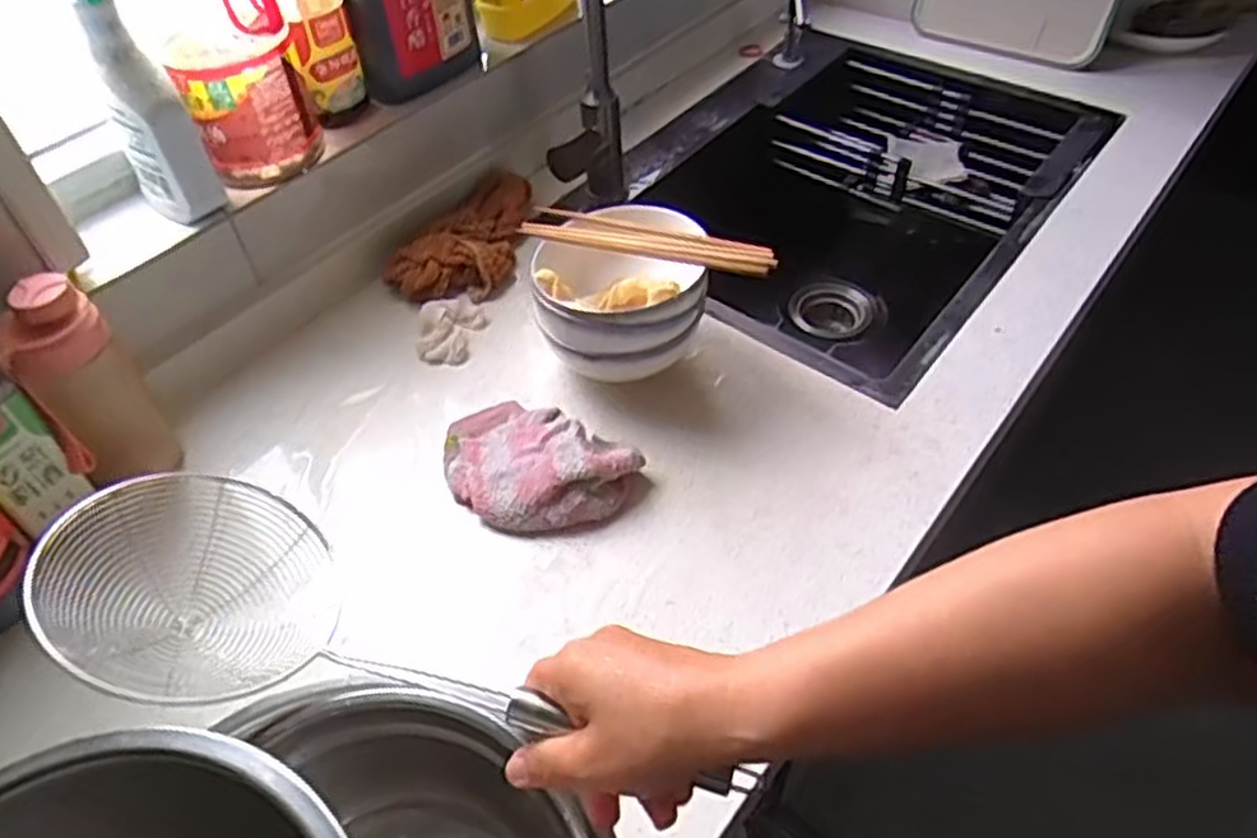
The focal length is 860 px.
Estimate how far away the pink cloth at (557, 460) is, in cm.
69.7
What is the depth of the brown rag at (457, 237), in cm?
91.8
